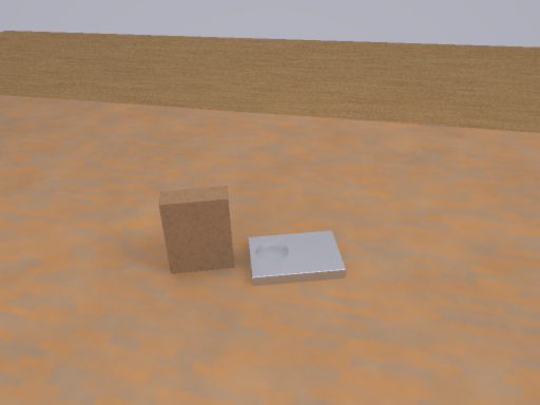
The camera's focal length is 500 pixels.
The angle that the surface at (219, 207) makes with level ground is 90 deg.
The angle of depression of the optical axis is 31 deg.
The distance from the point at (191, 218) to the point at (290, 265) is 10 cm.
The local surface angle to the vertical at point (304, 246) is 90 deg.
